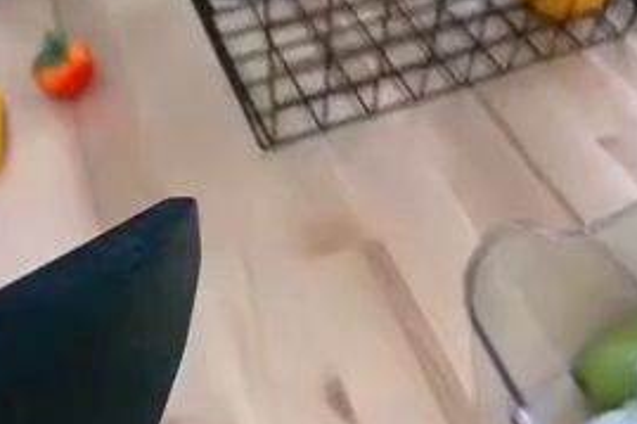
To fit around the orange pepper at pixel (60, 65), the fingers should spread 3 centimeters.
